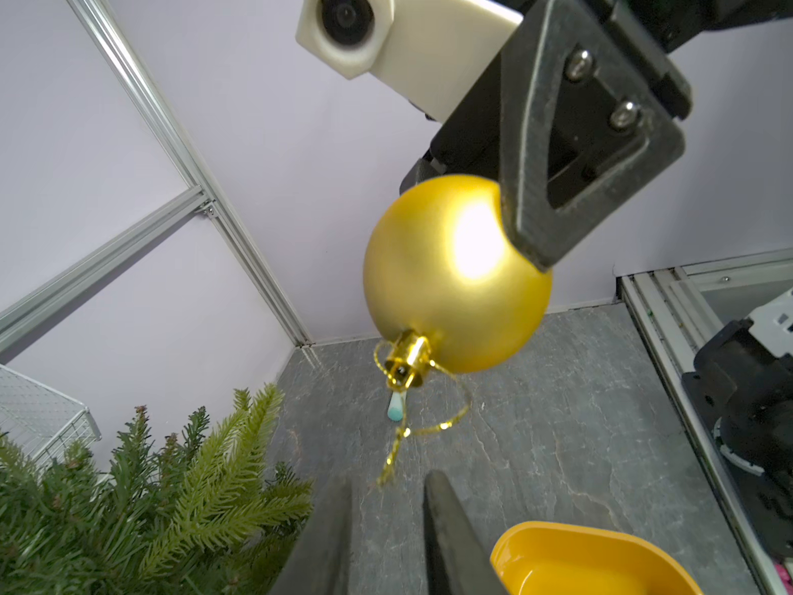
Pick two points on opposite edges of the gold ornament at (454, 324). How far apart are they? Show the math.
True size ≈ 4.5 cm
Edges: (379, 331), (542, 316)
Apparent size = √((542 - 379)² + (331 - 316)²) = 164 px
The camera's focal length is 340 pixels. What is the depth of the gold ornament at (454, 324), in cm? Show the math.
Distance = focal length · true size / apparent size = 340 · 4.5 / 164 = 9.3 cm
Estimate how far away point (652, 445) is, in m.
0.403
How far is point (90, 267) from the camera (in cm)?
50.3
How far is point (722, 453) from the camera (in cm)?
36.4
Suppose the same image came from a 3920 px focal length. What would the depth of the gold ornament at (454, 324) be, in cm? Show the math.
Distance = focal length · true size / apparent size = 3920 · 4.5 / 164 = 107.6 cm
